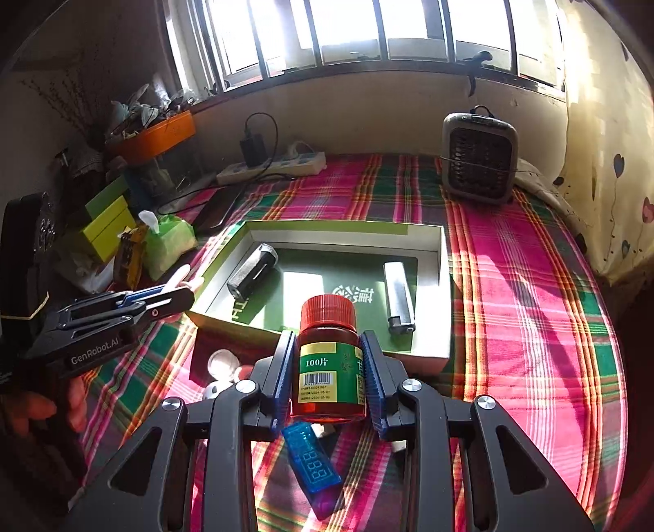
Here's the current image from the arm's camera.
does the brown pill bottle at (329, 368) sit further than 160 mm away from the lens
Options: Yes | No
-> No
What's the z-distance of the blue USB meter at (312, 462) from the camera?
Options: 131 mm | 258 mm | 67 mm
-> 131 mm
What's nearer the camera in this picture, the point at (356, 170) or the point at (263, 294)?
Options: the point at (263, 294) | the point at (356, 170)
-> the point at (263, 294)
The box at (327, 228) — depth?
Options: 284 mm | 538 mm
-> 284 mm
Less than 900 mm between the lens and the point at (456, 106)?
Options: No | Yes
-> Yes
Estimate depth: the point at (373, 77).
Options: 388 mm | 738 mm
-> 388 mm
